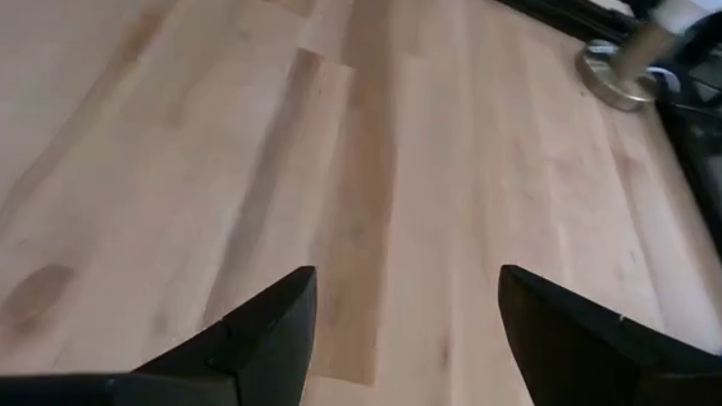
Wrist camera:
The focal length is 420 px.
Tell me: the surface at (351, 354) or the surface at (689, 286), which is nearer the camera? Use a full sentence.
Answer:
Of the surface at (351, 354) and the surface at (689, 286), the lower depth value goes to the surface at (351, 354).
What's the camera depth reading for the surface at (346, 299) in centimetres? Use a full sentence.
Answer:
Measured from the camera, the surface at (346, 299) is 22.3 centimetres away.
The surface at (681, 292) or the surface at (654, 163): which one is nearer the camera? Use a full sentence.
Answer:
Weighing the surface at (681, 292) against the surface at (654, 163) for camera distance, the nearer is the surface at (681, 292).
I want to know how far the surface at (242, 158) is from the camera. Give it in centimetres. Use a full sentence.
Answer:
Along the camera's viewing axis, the surface at (242, 158) is 24.9 centimetres out.
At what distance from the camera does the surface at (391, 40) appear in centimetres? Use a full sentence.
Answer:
Relative to the camera, the surface at (391, 40) sits at a depth of 36.7 centimetres.
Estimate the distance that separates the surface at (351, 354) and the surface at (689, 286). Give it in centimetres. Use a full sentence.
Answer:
Between the surface at (351, 354) and the surface at (689, 286), the distance is 30.2 centimetres.
